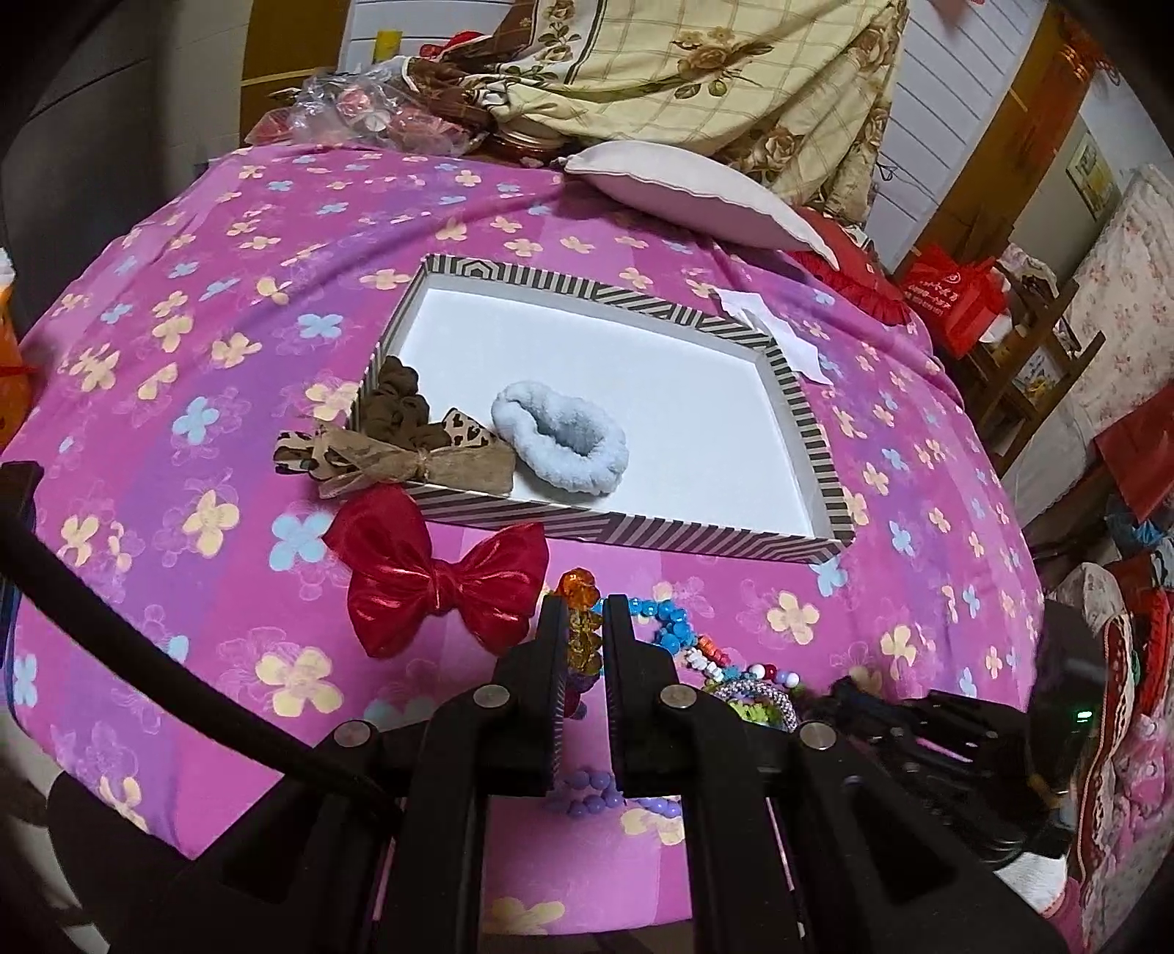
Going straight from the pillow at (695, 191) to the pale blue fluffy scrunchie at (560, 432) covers 0.447 m.
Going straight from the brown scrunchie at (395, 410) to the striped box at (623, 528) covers 0.143 m.
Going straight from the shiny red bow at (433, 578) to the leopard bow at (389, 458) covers 0.060 m.
